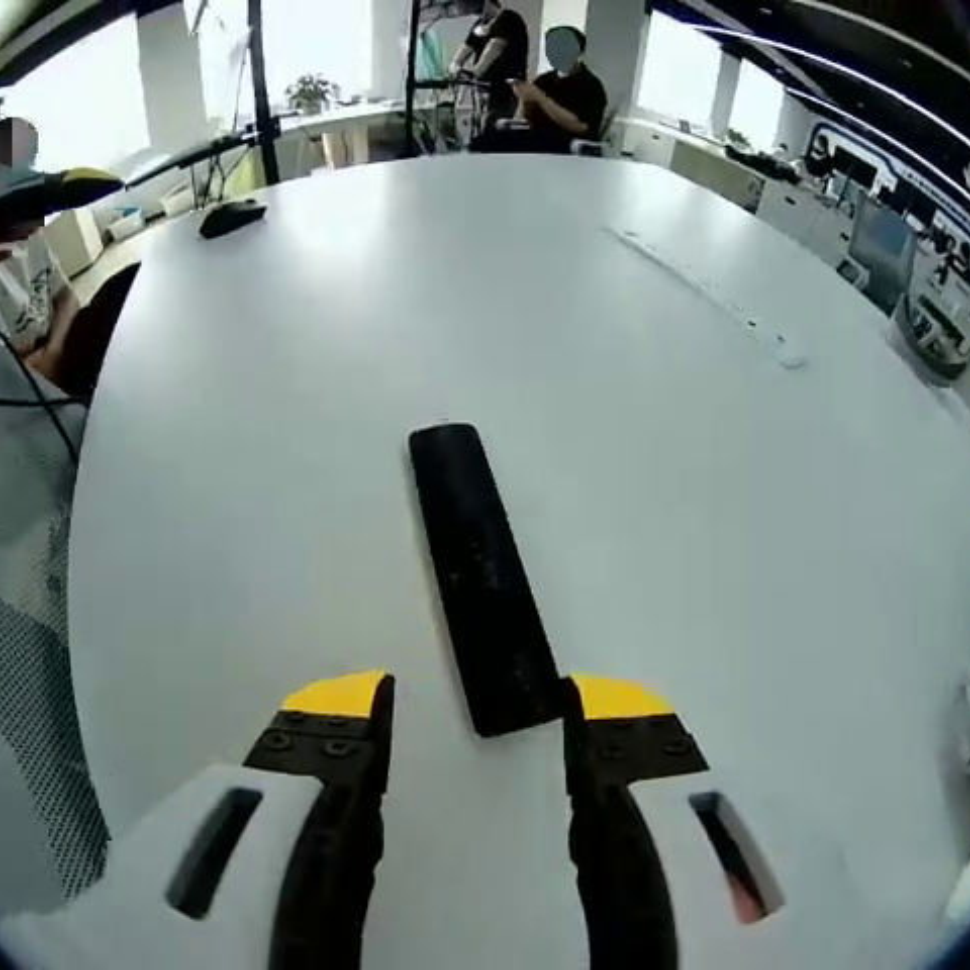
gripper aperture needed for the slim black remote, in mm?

36

